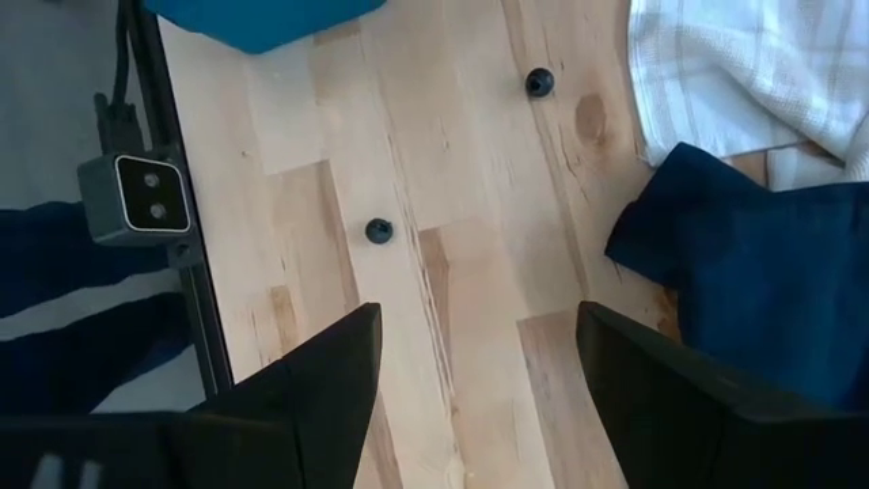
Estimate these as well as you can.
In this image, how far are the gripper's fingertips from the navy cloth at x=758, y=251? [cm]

I estimate 15.1 cm.

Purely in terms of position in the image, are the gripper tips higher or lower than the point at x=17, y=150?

In the image, the gripper tips appear lower than the point at x=17, y=150.

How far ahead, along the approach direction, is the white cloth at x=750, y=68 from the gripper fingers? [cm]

Looks like 14.5 cm.

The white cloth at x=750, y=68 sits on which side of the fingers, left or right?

The answer is right.

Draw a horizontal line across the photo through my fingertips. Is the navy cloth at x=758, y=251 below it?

No.

